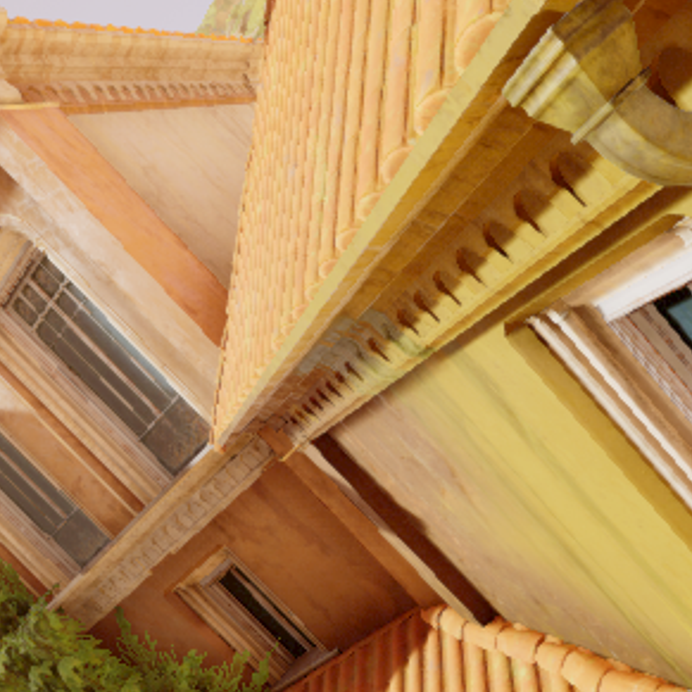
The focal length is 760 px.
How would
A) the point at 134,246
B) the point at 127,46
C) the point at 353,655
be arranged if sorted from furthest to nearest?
the point at 127,46 → the point at 353,655 → the point at 134,246

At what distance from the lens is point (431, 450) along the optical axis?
511cm

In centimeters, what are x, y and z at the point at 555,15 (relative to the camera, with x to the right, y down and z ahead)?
(43, -66, 167)

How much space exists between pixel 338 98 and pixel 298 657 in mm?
7465

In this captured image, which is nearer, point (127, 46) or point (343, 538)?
point (343, 538)

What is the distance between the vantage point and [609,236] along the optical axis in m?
2.74

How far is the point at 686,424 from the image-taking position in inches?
136

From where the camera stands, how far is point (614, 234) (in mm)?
2719

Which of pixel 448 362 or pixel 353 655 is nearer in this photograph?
pixel 448 362

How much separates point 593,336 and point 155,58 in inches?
307

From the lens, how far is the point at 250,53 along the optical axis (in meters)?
11.7

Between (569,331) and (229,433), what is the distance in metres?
3.40

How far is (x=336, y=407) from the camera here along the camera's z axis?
5361 millimetres

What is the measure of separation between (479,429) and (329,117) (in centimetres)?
193

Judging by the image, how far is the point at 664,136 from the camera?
1683 millimetres

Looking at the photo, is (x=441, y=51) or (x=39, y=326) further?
(x=39, y=326)

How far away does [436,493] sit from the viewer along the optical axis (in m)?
5.56

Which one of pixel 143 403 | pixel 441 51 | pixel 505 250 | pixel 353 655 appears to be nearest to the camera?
pixel 441 51

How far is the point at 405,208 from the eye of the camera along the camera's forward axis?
2.47m

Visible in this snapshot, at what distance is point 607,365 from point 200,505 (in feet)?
17.9

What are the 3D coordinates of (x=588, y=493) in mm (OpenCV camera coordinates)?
(1309, 801, 3947)

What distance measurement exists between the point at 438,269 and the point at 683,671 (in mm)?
3185

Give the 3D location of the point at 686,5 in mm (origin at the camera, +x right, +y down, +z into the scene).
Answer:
(785, -759, 1860)
